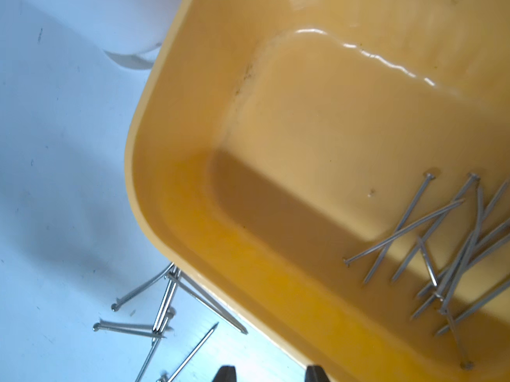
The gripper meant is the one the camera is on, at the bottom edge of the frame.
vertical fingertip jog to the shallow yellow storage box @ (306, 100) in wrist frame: 8 centimetres up
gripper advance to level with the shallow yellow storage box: 13 centimetres
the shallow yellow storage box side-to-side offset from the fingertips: 2 centimetres to the right
